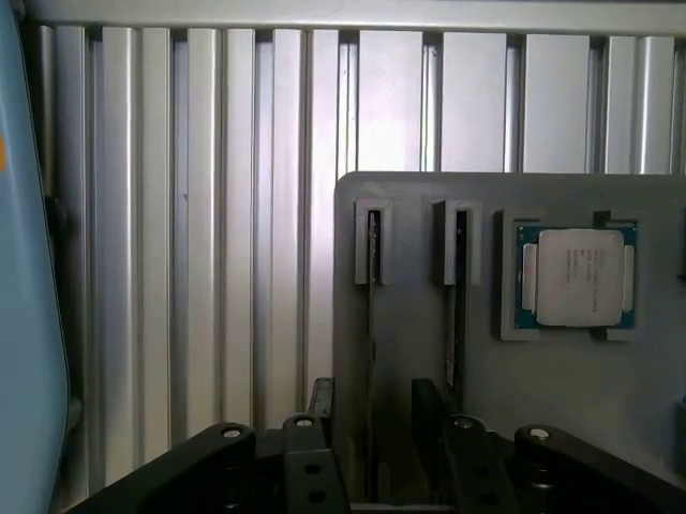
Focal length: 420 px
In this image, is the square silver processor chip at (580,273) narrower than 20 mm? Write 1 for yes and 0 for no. 0
